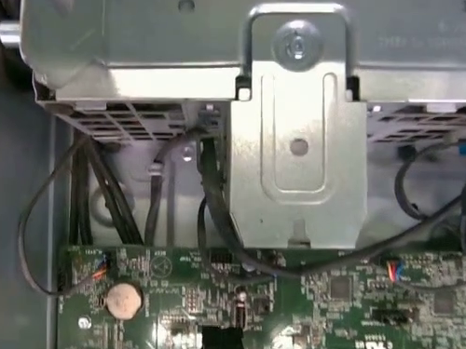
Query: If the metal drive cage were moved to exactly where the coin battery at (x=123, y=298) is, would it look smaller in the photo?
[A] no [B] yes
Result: [B]
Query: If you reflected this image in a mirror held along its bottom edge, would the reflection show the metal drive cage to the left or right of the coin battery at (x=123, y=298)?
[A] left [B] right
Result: [B]
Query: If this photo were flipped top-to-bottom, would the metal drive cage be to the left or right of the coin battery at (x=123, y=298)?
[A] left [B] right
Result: [B]
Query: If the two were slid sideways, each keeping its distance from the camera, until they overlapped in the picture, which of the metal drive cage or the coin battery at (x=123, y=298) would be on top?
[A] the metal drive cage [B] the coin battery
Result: [A]
